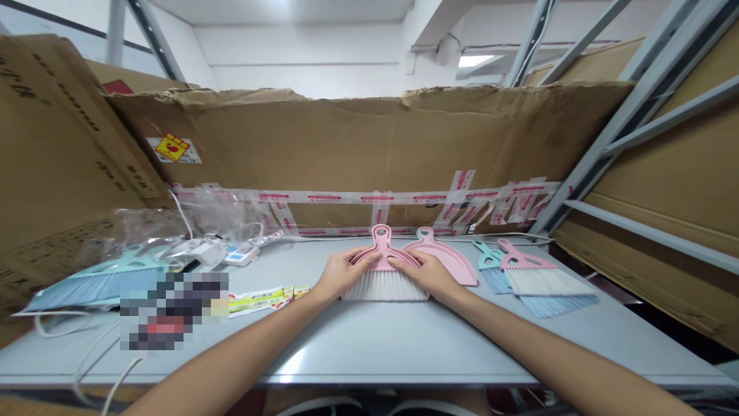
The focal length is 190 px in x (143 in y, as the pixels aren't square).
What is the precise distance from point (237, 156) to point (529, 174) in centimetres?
68.9

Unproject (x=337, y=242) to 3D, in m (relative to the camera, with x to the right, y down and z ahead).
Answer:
(-0.104, 0.148, 0.621)

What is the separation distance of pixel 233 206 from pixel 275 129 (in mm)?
306

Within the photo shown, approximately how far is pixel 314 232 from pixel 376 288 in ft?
1.010

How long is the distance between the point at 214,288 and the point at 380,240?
1.290 ft

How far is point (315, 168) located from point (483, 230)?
559 millimetres

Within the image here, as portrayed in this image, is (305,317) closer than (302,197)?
Yes

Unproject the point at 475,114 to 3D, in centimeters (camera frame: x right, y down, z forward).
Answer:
(20.3, -23.7, 38.7)

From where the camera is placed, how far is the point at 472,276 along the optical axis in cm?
43.7

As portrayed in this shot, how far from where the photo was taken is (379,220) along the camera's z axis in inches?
21.80

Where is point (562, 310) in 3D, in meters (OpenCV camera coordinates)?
(0.361, 0.255, 0.380)

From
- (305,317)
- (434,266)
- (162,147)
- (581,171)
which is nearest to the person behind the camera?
(305,317)

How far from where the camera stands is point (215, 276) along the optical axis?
408mm

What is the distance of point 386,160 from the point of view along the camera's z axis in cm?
43.6

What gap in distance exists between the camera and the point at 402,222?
0.574 metres

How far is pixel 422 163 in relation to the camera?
1.471 ft

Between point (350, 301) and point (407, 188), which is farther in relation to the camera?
point (407, 188)

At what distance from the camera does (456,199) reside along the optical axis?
1.675 ft

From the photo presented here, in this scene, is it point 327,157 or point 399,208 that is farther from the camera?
point 399,208

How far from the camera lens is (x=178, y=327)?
352 millimetres

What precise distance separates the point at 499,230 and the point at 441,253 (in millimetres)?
266

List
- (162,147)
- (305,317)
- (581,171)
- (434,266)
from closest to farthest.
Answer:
1. (305,317)
2. (434,266)
3. (162,147)
4. (581,171)

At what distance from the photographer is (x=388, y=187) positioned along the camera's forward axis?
0.481 m
